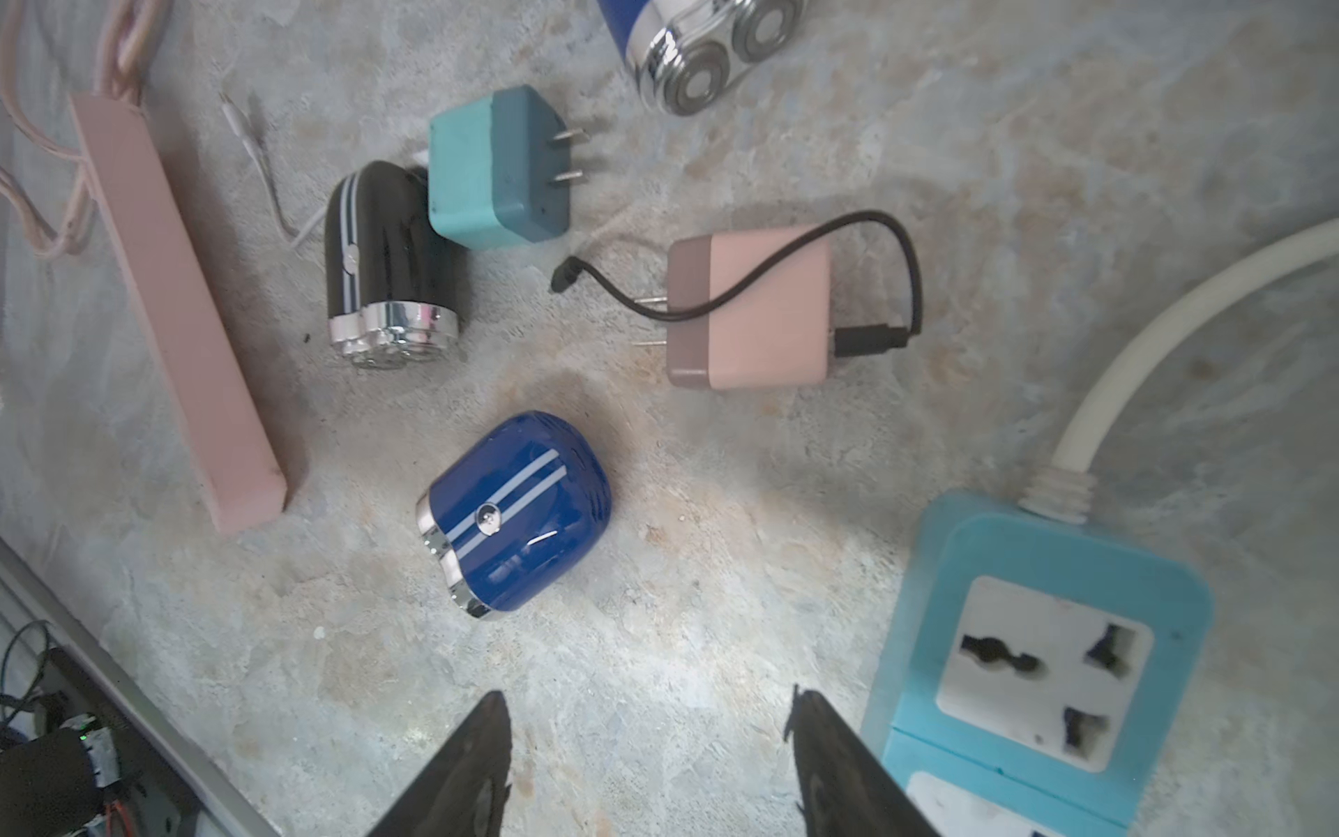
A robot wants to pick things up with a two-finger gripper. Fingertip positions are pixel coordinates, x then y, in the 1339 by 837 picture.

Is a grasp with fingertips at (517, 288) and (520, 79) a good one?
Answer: Yes

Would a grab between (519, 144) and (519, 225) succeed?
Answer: No

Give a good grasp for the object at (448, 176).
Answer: [[517, 61], [517, 306]]

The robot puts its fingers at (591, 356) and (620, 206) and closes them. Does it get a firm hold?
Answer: Yes

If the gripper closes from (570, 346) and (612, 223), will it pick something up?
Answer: Yes

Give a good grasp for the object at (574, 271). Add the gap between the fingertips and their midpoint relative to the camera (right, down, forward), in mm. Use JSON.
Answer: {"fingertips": [[576, 348], [624, 223]], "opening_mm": 46, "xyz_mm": [-18, -54, 176]}

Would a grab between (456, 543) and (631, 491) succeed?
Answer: Yes

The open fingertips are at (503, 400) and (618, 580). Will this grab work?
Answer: Yes

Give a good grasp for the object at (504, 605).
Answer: [[474, 424], [584, 612]]

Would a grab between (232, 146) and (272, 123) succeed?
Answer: Yes

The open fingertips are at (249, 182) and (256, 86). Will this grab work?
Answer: No

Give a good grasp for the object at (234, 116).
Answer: [[239, 149], [267, 119]]

